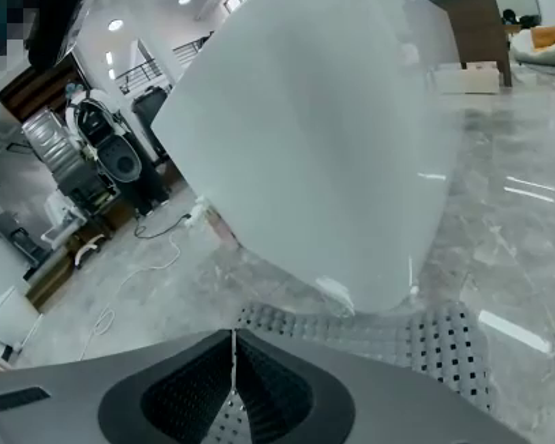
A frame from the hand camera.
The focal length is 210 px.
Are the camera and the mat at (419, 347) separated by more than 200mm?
yes
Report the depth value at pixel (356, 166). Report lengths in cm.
24.1cm
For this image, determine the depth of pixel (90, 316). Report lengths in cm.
84.9cm
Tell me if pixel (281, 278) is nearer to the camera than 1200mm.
yes
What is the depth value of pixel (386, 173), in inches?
9.8in
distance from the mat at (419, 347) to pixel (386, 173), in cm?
34.1cm
